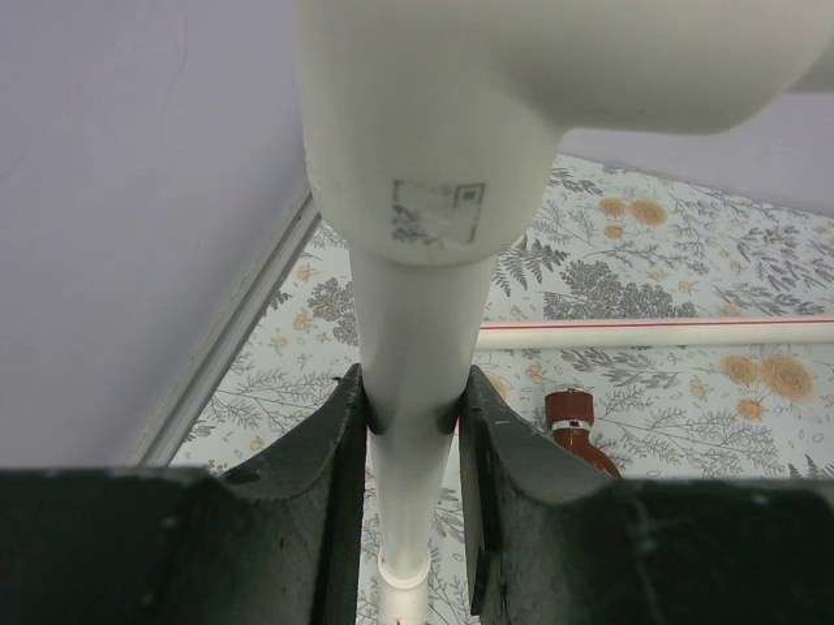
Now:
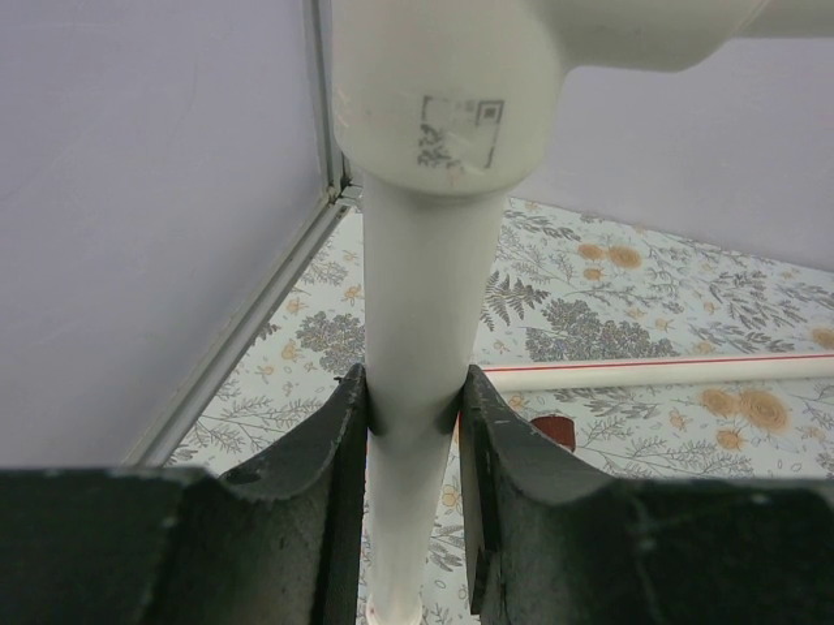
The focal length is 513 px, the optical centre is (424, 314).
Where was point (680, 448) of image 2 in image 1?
[700, 419]
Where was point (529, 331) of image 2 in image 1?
[547, 296]
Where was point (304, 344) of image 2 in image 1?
[316, 313]
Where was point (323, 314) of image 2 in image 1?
[335, 281]
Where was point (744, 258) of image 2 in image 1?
[776, 211]
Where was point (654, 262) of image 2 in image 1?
[680, 217]
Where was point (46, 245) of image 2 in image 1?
[42, 231]
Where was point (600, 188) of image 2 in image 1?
[624, 136]
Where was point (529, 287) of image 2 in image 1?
[548, 247]
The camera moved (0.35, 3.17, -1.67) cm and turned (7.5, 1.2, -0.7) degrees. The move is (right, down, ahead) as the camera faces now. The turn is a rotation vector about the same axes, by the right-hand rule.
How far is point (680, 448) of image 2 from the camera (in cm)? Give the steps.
Match in image 1: (700, 419)
Lens distortion: small
Corrected for the turn = (700, 419) rotated by (-7.5, -1.2, 0.7) degrees = (694, 493)
Disparity in y = 493 - 448 = 45 px
Pixels from centre = 493 - 314 = 179 px
Depth = (focal length * move down - pixels from centre * move ahead) / disparity = (513 * 3.17 - 179 * (-1.67)) / 45 = (1626.21 - (-298.93)) / 45 = 1925.14 / 45 = 42.8 cm
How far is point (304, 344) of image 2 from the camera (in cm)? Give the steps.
Match in image 1: (316, 313)
Lens distortion: small
Corrected for the turn = (316, 313) rotated by (-7.5, -1.2, 0.7) degrees = (303, 379)
Disparity in y = 379 - 344 = 35 px
Pixels from centre = 379 - 314 = 65 px
Depth = (focal length * move down - pixels from centre * move ahead) / disparity = (513 * 3.17 - 65 * (-1.67)) / 35 = (1626.21 - (-108.55)) / 35 = 1734.76 / 35 = 49.6 cm
